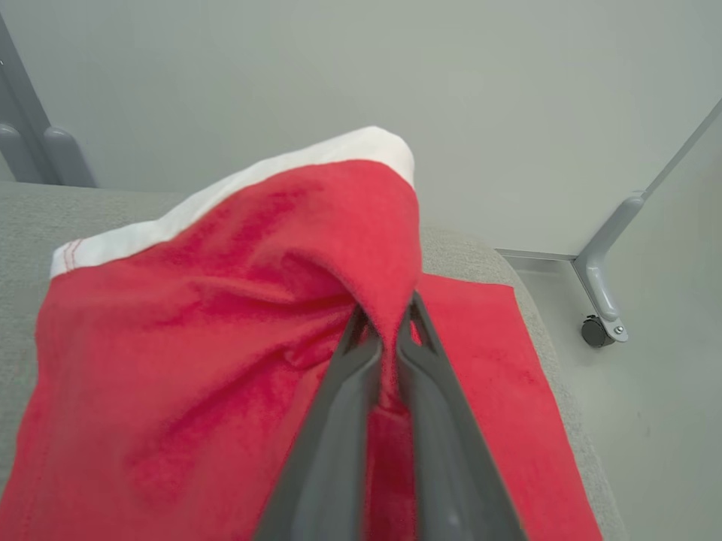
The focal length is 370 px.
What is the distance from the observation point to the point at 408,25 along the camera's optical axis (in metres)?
0.447

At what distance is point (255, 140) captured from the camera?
554 millimetres

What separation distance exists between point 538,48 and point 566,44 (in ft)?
0.121

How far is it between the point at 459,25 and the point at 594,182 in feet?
1.231

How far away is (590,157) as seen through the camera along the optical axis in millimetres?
602

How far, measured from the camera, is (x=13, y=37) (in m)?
0.431

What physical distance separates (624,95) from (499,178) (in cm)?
21.0

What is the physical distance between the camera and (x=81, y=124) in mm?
520

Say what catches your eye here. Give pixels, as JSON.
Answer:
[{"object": "smooth pale floor", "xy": [720, 376]}, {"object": "white band", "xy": [223, 191]}, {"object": "small dark caster", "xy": [597, 333]}]

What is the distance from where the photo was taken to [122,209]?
0.275 meters

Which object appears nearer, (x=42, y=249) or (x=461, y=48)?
(x=42, y=249)

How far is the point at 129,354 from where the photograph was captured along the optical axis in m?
0.134

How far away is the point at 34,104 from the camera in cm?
49.6

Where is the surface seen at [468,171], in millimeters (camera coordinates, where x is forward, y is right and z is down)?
(615, 180, -165)

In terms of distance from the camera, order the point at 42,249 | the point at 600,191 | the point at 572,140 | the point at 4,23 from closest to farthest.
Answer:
the point at 42,249 → the point at 4,23 → the point at 572,140 → the point at 600,191

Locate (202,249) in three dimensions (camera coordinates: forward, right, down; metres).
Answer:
(0.148, -0.062, -0.008)

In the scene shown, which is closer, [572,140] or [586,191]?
[572,140]

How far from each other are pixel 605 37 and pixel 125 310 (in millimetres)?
612
